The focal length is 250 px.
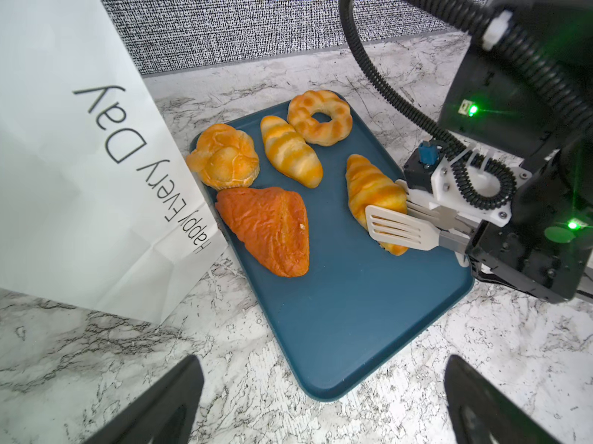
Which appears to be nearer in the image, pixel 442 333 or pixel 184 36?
pixel 442 333

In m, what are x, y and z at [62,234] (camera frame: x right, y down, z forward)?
(-0.127, 0.007, 0.150)

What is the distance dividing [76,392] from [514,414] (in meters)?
0.36

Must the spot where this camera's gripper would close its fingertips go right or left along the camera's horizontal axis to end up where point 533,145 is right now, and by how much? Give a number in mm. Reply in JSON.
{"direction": "right", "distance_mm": 108}

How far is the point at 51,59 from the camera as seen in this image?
109 millimetres

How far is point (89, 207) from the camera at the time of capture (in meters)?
0.15

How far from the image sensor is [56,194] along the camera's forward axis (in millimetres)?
137

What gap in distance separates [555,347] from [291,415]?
0.34 meters

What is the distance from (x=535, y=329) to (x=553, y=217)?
0.26 metres

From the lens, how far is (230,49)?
0.49m

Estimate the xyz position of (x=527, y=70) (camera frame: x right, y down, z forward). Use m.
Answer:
(0.100, -0.062, 0.099)

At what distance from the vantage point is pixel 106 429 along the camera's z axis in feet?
0.22

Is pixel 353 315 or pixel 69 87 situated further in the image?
pixel 353 315

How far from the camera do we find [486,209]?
6.92 inches

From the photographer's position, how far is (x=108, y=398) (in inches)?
10.49

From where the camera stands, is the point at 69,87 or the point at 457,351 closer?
the point at 69,87

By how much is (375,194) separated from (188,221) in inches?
8.14

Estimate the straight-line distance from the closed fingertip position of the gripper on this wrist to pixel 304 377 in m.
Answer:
0.21

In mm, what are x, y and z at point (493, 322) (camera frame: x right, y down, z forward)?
(259, 124, 297)

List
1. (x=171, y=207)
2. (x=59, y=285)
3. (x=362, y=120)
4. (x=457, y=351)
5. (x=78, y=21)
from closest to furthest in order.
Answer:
(x=78, y=21), (x=59, y=285), (x=171, y=207), (x=457, y=351), (x=362, y=120)

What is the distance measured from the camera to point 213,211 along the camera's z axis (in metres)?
0.35

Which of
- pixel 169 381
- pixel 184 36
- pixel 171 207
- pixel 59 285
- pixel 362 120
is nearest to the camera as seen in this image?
pixel 169 381

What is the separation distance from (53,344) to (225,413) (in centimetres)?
19.5

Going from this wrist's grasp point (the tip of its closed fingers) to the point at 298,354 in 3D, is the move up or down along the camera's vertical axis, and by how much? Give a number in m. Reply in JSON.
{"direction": "down", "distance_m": 0.088}

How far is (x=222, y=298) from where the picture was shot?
30.7 cm

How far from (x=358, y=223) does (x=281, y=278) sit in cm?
12.8

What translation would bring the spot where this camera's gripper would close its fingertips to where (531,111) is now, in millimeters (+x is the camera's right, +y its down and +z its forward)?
(100, -101, 13)
